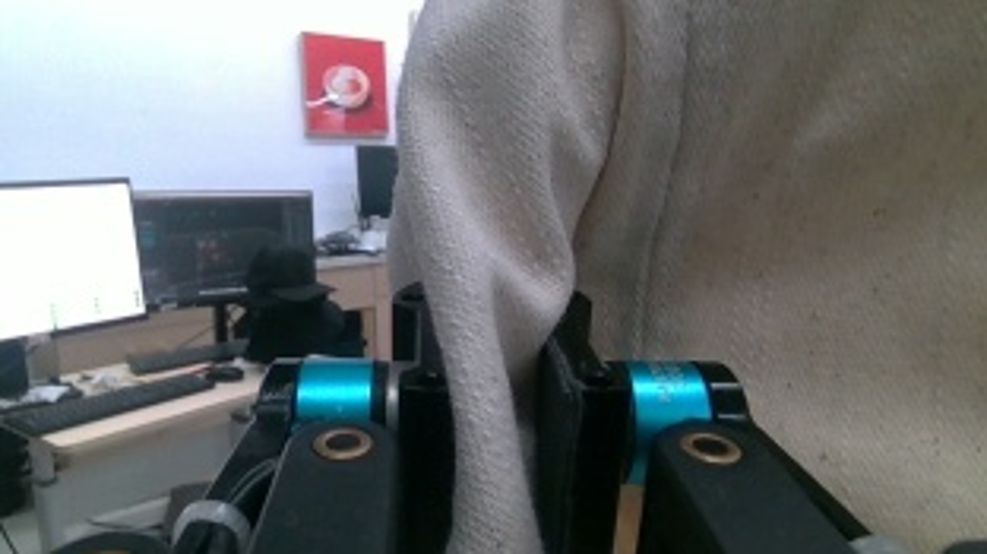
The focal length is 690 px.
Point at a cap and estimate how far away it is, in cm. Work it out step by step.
Position in the image: (279, 277)
Edges: (248, 273), (314, 273)
Span in the image = 314 - 248 = 66 px
Physical span: about 17.2 cm
Distance = focal length * physical span / span in the image = 690 * 17.2 / 66 = 179.8 cm
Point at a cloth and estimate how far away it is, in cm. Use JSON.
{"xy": [744, 125], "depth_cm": 13.1}
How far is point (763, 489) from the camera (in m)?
0.068
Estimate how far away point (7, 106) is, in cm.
267.6
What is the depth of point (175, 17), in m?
3.024
